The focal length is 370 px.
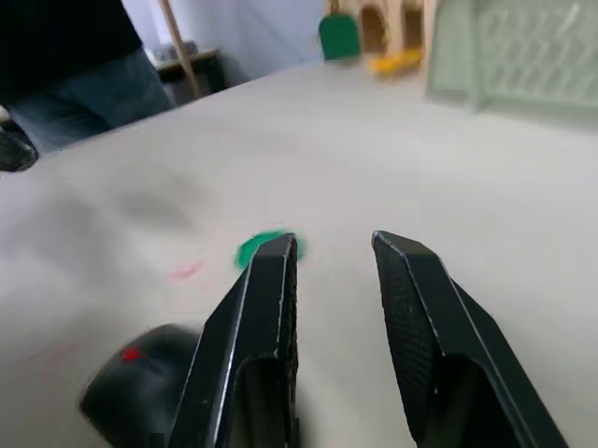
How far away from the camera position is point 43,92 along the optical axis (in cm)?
85.2

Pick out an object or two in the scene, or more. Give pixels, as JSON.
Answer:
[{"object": "green octagonal disc", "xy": [248, 250]}]

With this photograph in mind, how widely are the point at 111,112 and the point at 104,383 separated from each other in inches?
34.82

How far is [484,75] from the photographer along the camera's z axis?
1.280ft

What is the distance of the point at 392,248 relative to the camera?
0.083 meters

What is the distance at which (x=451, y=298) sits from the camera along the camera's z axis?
0.066 m

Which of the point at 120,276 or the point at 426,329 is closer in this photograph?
the point at 426,329

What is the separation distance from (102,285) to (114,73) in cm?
78.8

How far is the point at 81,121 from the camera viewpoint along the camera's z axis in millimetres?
888

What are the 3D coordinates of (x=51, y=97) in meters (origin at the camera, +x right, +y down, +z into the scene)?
(-0.591, -0.301, 0.861)

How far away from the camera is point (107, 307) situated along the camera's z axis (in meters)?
0.246

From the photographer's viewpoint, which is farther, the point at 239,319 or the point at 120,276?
the point at 120,276

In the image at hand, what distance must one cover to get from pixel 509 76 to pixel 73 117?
0.930m

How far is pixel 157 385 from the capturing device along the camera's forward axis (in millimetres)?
151

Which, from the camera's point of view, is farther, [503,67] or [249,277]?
[503,67]

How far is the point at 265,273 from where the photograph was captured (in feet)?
0.238

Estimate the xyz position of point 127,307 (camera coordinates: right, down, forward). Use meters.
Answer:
(-0.114, 0.056, 0.241)

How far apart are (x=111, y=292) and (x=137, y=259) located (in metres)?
0.035
